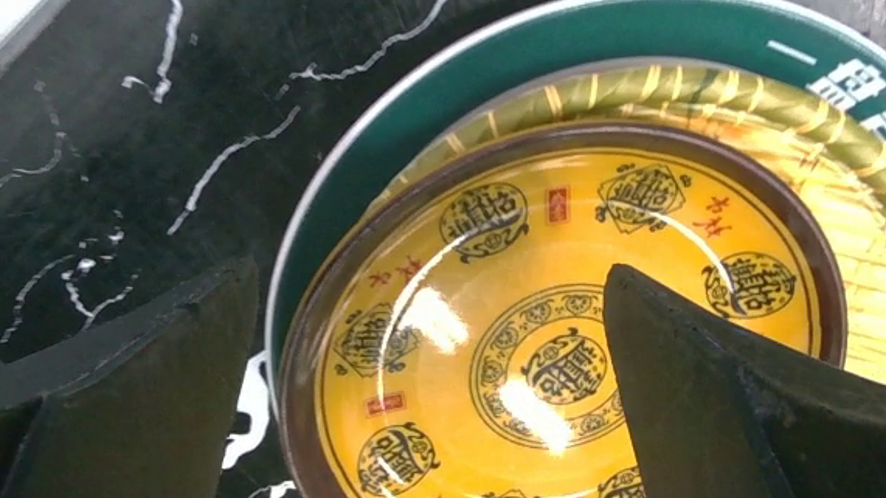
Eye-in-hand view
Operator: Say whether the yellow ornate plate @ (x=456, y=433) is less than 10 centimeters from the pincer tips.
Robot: Yes
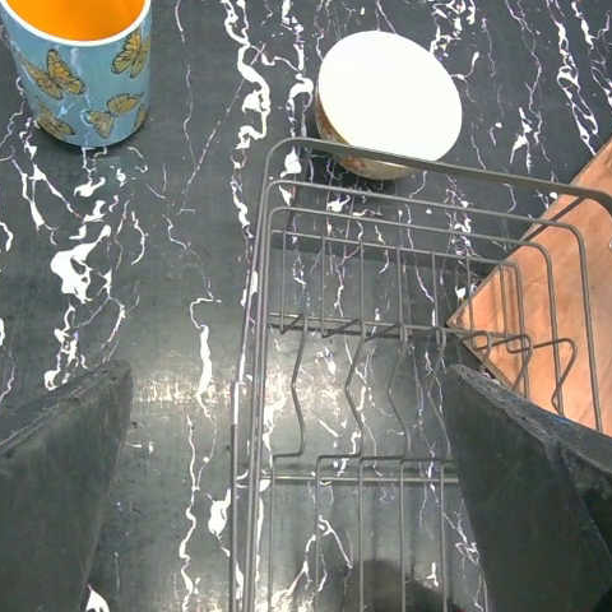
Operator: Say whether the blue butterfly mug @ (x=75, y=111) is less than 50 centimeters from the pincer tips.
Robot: Yes
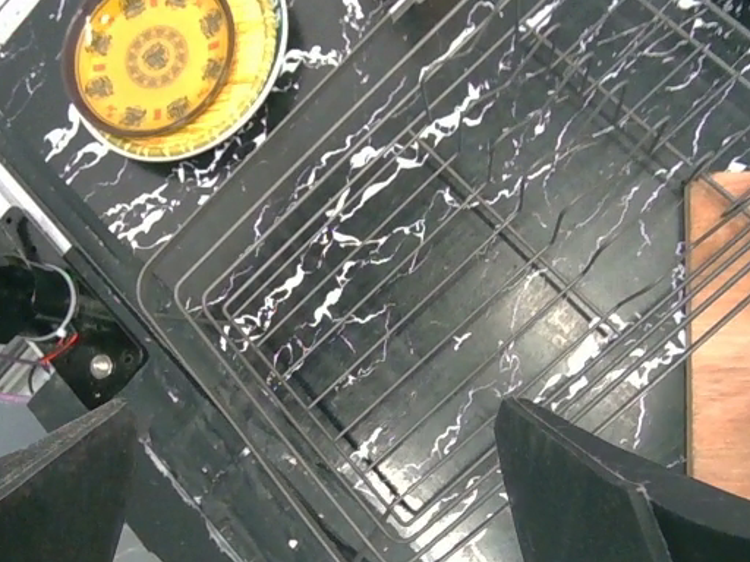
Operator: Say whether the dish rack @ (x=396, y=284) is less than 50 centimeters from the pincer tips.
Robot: Yes
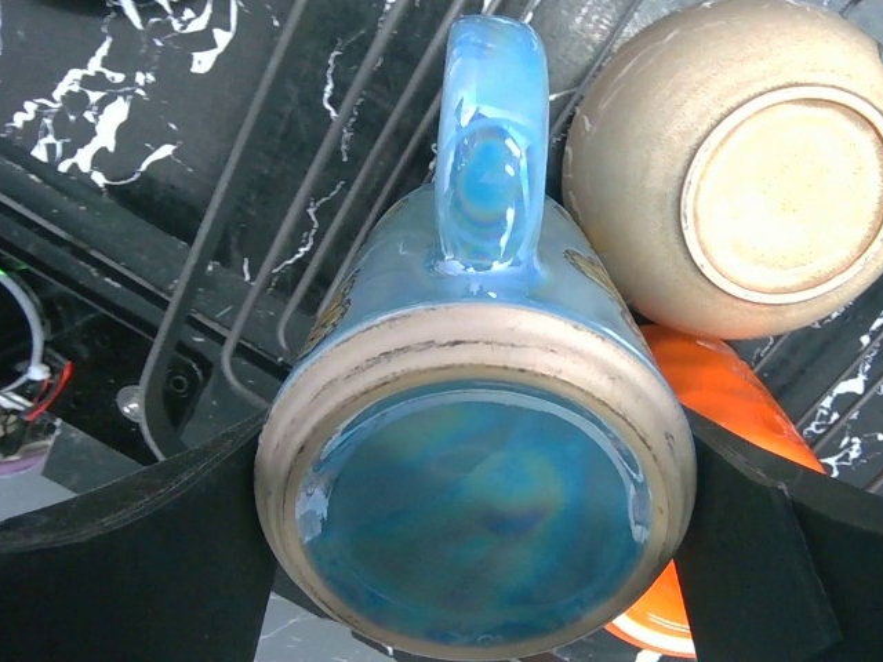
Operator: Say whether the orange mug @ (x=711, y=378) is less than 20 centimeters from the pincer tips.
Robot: Yes
